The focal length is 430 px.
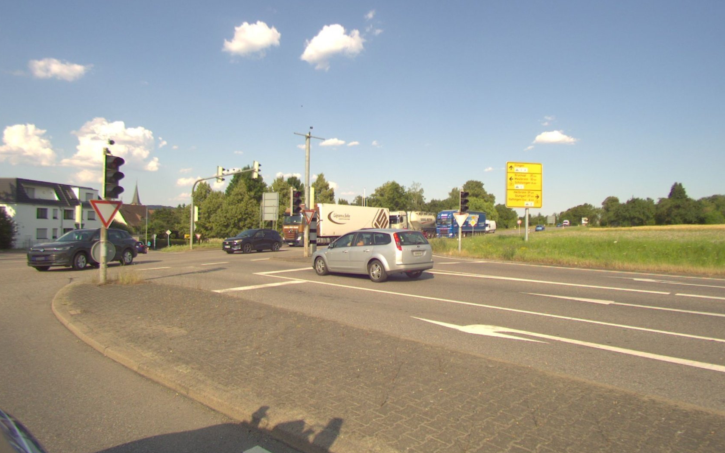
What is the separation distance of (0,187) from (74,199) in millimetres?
11071

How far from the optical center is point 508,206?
23.9 m

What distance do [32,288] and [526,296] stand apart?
41.8 ft

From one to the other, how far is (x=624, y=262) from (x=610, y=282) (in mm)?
4059

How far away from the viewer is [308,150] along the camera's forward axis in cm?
2214

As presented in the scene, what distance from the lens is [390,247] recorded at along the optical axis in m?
11.8

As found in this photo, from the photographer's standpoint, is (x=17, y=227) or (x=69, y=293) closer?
(x=69, y=293)

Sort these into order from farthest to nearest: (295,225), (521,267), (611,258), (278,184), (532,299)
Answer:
(278,184) → (295,225) → (521,267) → (611,258) → (532,299)

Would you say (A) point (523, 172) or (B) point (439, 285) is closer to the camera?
(B) point (439, 285)

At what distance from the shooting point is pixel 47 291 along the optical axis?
35.8 ft

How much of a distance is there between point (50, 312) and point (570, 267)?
15.8 metres

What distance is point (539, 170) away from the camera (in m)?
24.3

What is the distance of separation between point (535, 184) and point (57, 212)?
70.8 metres

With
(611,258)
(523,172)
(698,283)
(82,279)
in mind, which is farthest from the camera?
(523,172)

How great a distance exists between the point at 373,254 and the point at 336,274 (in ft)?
9.23

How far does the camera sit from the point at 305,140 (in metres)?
22.1

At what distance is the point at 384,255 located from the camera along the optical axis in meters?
11.8

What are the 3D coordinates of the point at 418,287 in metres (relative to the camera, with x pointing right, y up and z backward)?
(1.43, -1.53, -11.10)

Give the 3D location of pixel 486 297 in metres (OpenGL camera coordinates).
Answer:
(2.71, -1.51, -9.43)

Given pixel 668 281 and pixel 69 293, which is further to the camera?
pixel 668 281

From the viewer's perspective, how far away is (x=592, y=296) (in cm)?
942

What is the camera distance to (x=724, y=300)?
8565 millimetres

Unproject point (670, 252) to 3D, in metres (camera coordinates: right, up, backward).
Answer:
(11.58, -0.94, -16.25)
